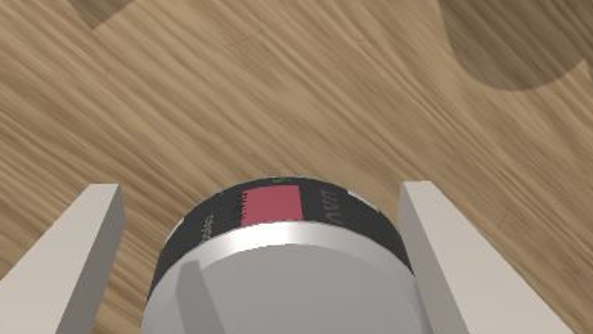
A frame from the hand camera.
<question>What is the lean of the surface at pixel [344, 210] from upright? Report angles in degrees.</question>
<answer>0°</answer>
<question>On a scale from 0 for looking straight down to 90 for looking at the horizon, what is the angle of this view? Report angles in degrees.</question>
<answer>26°</answer>
